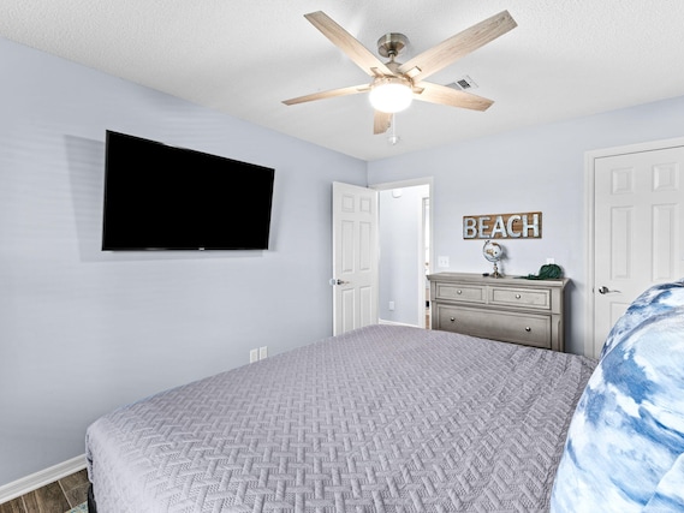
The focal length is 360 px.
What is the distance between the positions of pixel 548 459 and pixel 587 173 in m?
2.86

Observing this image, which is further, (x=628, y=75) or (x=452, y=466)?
(x=628, y=75)

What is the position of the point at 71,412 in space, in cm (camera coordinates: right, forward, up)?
(-162, 215, -93)

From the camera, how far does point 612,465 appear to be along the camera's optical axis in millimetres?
611

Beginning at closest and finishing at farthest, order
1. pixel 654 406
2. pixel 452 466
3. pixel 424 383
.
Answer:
pixel 654 406
pixel 452 466
pixel 424 383

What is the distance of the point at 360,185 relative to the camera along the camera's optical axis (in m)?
4.45

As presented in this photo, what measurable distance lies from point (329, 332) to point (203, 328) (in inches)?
58.1

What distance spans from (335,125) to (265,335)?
6.61 ft

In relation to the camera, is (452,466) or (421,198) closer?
(452,466)

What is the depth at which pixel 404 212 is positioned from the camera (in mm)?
5386

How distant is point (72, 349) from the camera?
2.15 meters

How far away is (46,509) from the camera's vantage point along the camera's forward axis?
186 cm

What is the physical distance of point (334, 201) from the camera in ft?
12.5

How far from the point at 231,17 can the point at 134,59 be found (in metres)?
0.80

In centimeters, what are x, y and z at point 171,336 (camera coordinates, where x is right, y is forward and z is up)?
(-125, 263, -59)

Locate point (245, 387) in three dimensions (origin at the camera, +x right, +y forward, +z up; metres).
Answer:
(-0.41, 1.51, -0.55)

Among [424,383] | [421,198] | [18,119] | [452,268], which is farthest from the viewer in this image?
[421,198]

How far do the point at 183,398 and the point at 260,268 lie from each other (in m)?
1.89

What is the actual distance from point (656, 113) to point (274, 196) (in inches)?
125

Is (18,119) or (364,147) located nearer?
(18,119)

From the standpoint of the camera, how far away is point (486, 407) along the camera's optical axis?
1.32m

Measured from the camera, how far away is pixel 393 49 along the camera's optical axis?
74.3 inches

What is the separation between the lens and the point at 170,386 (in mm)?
2637
